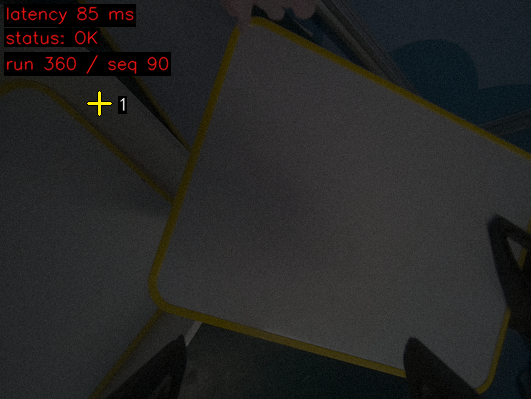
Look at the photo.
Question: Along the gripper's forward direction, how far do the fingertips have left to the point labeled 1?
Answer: I'd say 15.1 cm.

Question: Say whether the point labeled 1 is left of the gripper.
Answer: yes

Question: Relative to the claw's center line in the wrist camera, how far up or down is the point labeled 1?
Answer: Approximately 7.9 cm up.

